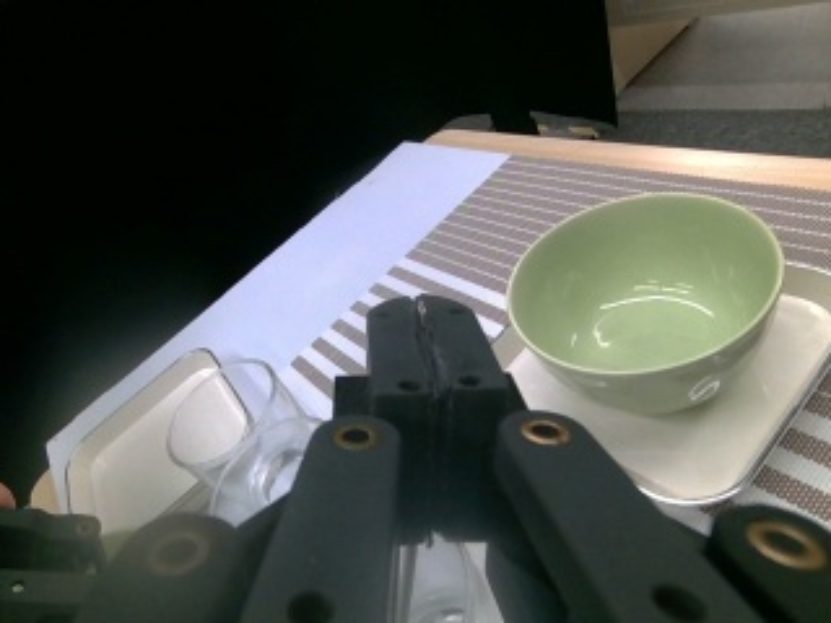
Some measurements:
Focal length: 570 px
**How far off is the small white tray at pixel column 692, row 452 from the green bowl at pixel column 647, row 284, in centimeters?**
~9.7 centimeters

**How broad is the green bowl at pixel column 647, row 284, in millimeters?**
~120 millimeters

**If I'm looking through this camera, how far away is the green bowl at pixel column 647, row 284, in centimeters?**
~31.5 centimeters

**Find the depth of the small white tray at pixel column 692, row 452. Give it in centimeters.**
~26.1 centimeters

